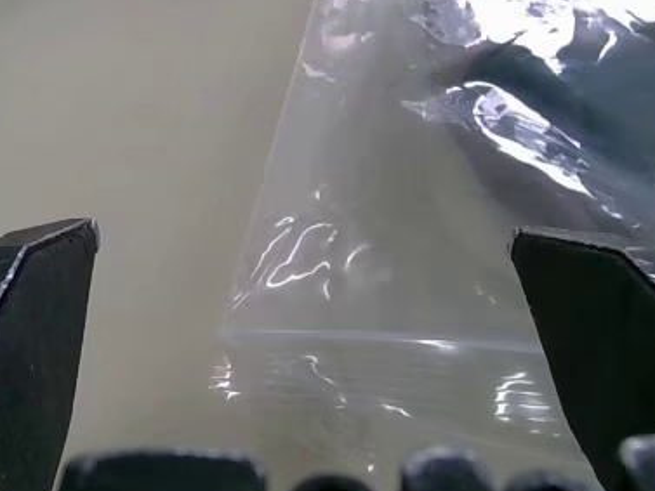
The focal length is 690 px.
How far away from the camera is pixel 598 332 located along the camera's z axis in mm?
83

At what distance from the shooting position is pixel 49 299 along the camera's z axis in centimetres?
7.8

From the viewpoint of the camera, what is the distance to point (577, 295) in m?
0.088

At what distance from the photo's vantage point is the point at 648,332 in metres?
0.074

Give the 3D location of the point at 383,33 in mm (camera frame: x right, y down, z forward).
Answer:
(18, -68, 220)

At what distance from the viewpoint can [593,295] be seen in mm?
84

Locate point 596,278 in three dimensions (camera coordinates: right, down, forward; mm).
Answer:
(31, 4, 83)

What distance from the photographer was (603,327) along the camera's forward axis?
82 mm

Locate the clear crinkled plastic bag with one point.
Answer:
(525, 143)

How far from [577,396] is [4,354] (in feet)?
0.224

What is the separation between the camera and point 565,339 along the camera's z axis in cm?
9.3

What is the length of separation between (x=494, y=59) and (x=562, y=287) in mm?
112

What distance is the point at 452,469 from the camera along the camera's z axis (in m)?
0.058
